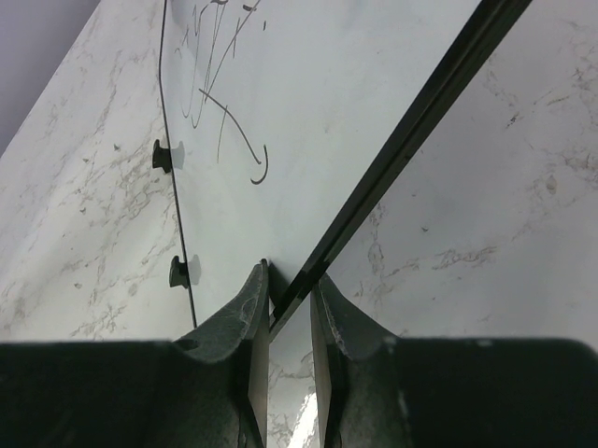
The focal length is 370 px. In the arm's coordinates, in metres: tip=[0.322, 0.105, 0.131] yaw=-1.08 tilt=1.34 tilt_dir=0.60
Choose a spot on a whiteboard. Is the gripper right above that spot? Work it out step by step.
Whiteboard: at (285, 93)
Spot straight below the gripper: (292, 275)
Error right in the picture ≈ 0.016 m
Error up in the picture ≈ 0.057 m
Picture right, in the arm's axes = (cos(yaw), sin(yaw)) = (cos(-1.08), sin(-1.08)) = (0.471, -0.882)
Picture up, in the arm's axes = (-sin(yaw), cos(yaw)) = (0.882, 0.471)
Move = error right × picture right + error up × picture up = 0.016 × (0.471, -0.882) + 0.057 × (0.882, 0.471) = (0.058, 0.013) m
New position = tip + move = (0.322, 0.105) + (0.058, 0.013) = (0.380, 0.118) m
Length of the move = √(0.058² + 0.013²) = 0.059 m
Lined up (within 0.02 m)? 0.059 ≥ 0.02, so no
